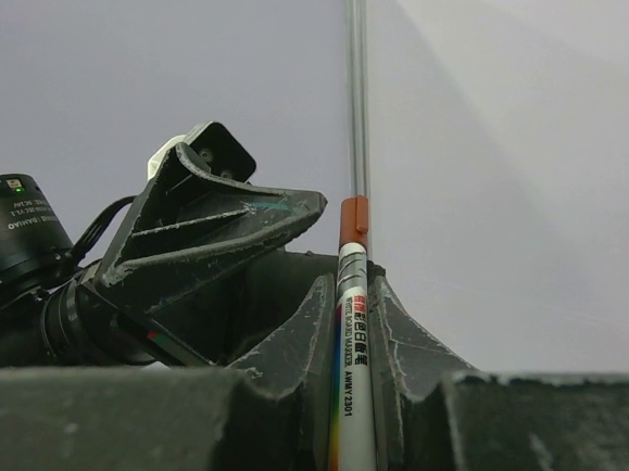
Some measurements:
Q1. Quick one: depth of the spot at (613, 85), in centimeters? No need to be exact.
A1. About 60cm

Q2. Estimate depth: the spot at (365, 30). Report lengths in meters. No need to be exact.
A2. About 0.89m

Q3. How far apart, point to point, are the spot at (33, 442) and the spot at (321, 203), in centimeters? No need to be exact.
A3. About 13cm

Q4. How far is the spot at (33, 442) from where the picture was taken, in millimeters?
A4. About 33mm

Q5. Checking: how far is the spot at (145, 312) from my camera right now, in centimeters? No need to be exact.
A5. About 18cm

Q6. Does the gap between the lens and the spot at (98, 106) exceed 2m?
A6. No

